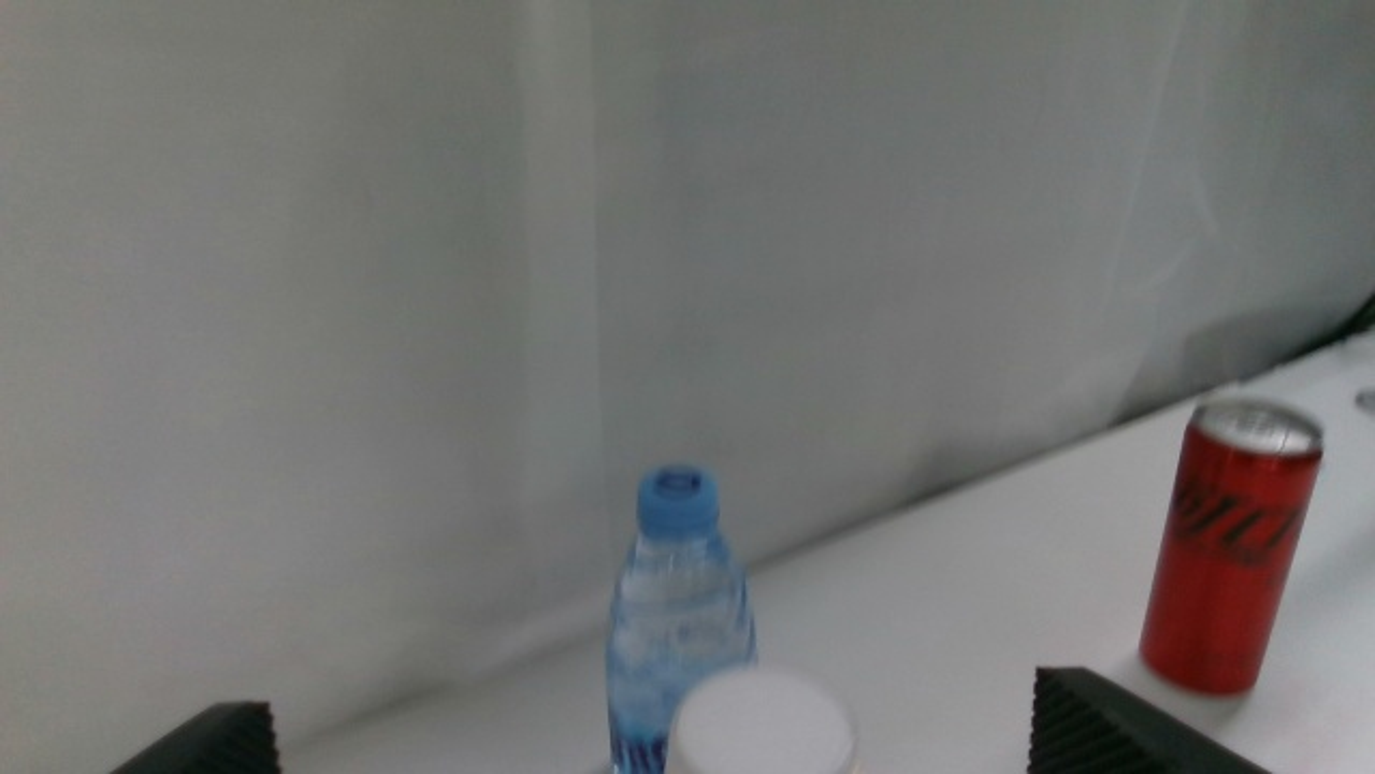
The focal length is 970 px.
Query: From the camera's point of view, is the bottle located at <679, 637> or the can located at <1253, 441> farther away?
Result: the can
